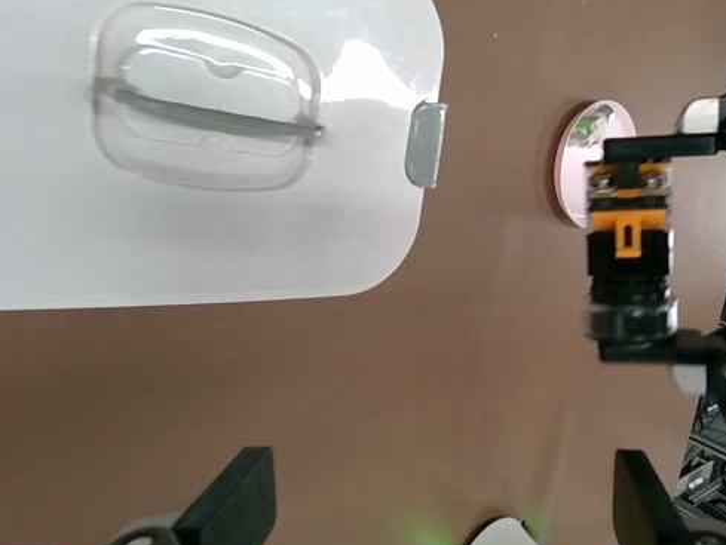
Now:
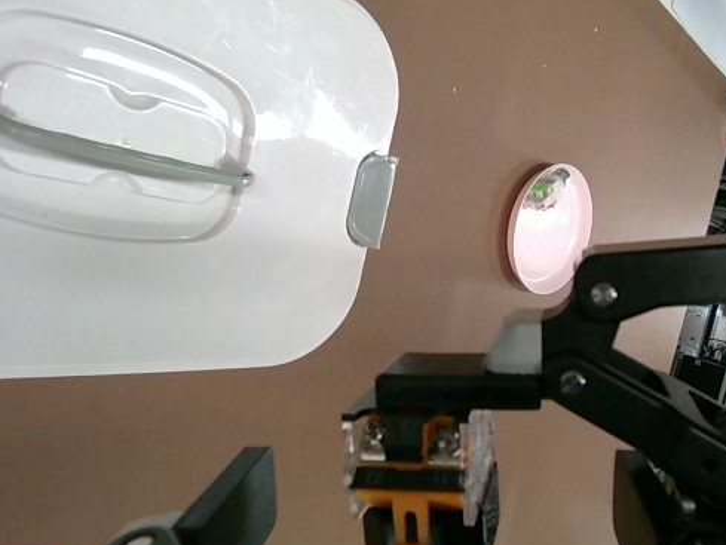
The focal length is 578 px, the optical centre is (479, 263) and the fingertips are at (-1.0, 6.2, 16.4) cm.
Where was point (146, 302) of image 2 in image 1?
[245, 240]
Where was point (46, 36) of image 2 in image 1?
[153, 22]
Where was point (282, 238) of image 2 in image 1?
[351, 181]
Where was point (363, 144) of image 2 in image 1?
[414, 94]
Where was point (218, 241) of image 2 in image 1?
[299, 187]
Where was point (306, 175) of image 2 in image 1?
[367, 125]
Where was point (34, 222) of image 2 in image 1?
[156, 177]
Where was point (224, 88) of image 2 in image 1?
[294, 53]
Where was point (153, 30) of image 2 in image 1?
[234, 8]
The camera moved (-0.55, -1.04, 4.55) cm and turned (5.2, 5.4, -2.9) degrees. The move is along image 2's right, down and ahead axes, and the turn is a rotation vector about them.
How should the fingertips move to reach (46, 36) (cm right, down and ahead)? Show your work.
In image 1: (153, 22)
Lens distortion: small
Corrected for the turn = (153, 22) rotated by (-5.2, -5.4, 2.9) degrees = (102, 52)
Parallax in x = 102 - 46 = 56 px
Pixels from centre = 102 - 479 = -377 px
Depth = (focal length * move right - pixels from centre * move ahead) / parallax = (578 * (-0.55) - (-377) * 4.55) / 56 = (-317.9 - (-1715.35)) / 56 = 1397.45 / 56 = 25.0 cm
Right of the camera: about -19.0 cm
Down from the camera: about -9.9 cm
Offset = (right, down, depth) - fingertips = (-19.0, -9.9, 25.0) - (-1.0, 6.2, 16.4) = (-18.0, -16.1, 8.6) cm
Would closing now pinch that exact spot? no
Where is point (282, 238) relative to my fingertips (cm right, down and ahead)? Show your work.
In image 1: (351, 181)
Lens distortion: small
Corrected for the turn = (351, 181) rotated by (-5.2, -5.4, 2.9) degrees = (297, 225)
Parallax in x = 297 - 282 = 15 px
Pixels from centre = 297 - 479 = -182 px
Depth = (focal length * move right - pixels from centre * move ahead) / parallax = (578 * (-0.55) - (-182) * 4.55) / 15 = (-317.9 - (-828.1)) / 15 = 510.2 / 15 = 34.0 cm
Right of the camera = (x - centre x) * depth / focal length = (282 - 479) * 34.0 / 578 = -11.6 cm
Down from the camera = (y - centre y) * depth / focal length = (238 - 263) * 34.0 / 578 = -1.5 cm
Offset = (right, down, depth) - fingertips = (-11.6, -1.5, 34.0) - (-1.0, 6.2, 16.4) = (-10.6, -7.7, 17.6) cm
Would closing now pinch that exact spot? no
